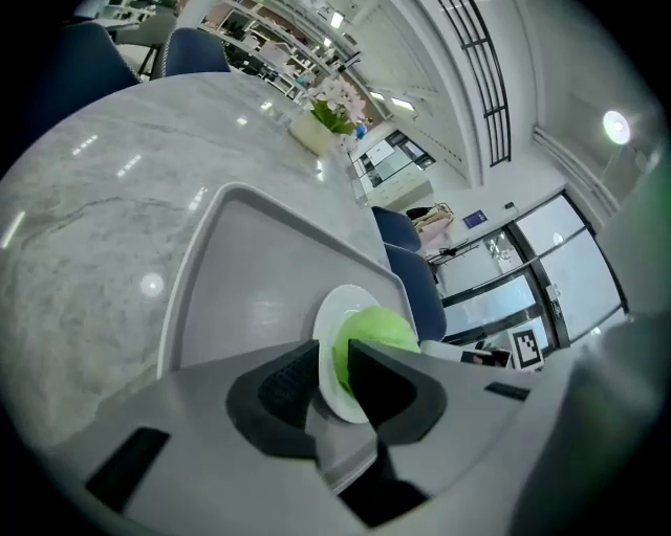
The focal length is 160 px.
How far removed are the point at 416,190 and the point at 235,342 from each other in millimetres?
4318

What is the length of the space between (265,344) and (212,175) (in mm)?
188

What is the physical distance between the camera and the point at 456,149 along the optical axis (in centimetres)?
248.2

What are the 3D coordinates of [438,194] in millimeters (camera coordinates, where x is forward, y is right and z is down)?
(3313, 2562, -1784)

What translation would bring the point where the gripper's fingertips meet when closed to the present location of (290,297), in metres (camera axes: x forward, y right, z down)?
(0.038, -0.050, -0.023)

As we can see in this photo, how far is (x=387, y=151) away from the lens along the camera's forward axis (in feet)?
14.876

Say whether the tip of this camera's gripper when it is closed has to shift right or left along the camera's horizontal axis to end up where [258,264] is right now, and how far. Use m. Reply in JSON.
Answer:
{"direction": "left", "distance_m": 0.078}

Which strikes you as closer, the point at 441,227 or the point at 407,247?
the point at 407,247

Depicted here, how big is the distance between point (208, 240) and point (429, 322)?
19.19 inches

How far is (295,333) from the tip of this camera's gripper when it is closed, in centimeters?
5.0

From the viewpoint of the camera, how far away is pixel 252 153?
0.205m

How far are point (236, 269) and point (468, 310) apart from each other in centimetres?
370.9

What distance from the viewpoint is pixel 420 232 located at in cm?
292.0

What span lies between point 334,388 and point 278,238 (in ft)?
0.537

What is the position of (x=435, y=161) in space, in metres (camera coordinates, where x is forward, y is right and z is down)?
(3.798, 3.034, -3.160)

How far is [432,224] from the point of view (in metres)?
2.742

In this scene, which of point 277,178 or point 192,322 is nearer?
point 192,322

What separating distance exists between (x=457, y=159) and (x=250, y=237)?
15.353 feet

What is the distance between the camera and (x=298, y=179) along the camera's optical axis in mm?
275

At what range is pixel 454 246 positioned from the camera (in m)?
2.544

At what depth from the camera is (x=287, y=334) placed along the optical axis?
0.420ft

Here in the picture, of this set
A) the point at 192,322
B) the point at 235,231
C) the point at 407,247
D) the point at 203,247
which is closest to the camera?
the point at 192,322

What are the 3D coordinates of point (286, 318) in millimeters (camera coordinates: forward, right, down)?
(134, -43, 47)

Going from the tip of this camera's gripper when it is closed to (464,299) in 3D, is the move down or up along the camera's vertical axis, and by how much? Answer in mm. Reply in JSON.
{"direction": "down", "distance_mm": 618}

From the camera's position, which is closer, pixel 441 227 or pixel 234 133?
pixel 234 133

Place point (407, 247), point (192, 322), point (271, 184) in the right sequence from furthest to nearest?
point (407, 247)
point (271, 184)
point (192, 322)

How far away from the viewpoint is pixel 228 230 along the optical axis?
12.3 centimetres
